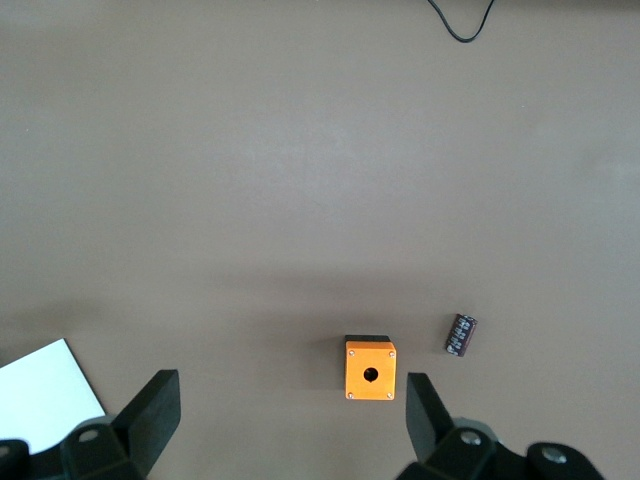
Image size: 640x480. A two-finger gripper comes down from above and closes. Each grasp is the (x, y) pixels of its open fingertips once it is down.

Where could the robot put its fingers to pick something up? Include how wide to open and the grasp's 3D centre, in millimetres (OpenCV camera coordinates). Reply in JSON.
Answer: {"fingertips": [[439, 324], [477, 340]], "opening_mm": 68, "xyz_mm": [218, 146, 619]}

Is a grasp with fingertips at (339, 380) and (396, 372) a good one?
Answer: Yes

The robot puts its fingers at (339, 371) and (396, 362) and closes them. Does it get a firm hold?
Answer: Yes

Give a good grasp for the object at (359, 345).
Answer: [[339, 365], [397, 365]]

